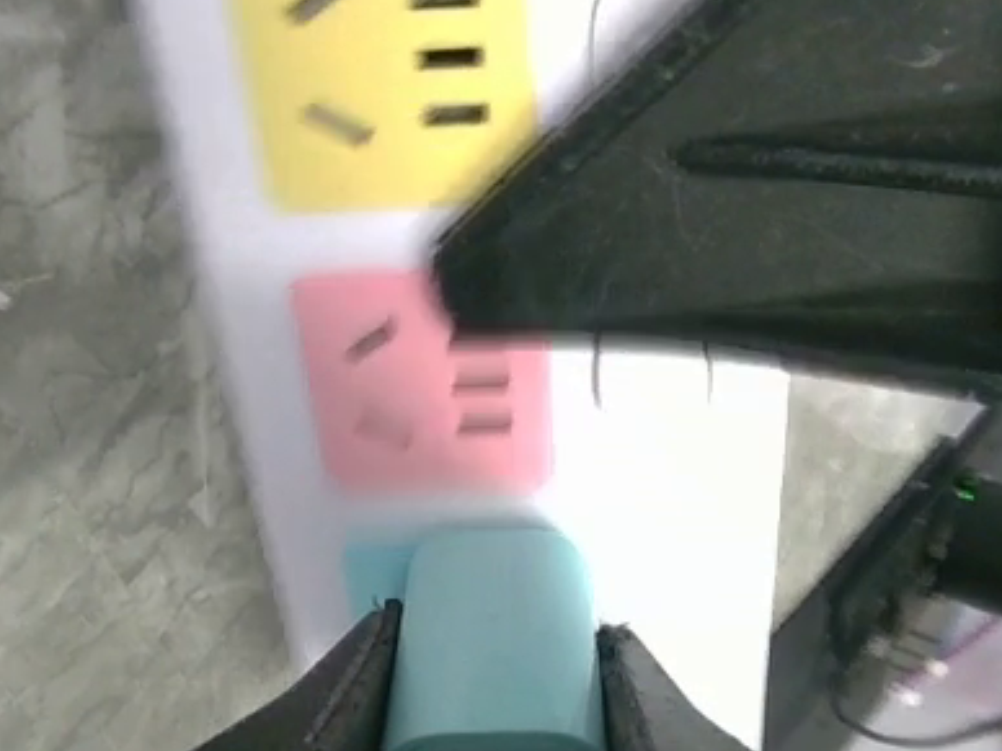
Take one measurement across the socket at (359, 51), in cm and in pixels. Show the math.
True span: about 3.5 cm
Opposite edges: (243, 62), (526, 36)
Span in the image = sqrt((526 - 243)^2 + (62 - 36)^2) = 284 px
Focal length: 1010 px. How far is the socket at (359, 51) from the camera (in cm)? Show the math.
Depth = focal length * true span / span in the image = 1010 * 3.5 / 284 = 12.4 cm
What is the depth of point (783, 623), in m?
0.42
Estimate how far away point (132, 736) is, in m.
0.21
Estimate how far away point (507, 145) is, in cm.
12.2
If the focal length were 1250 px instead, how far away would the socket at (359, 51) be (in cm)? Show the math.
Depth = focal length * true span / span in the image = 1250 * 3.5 / 284 = 15.4 cm
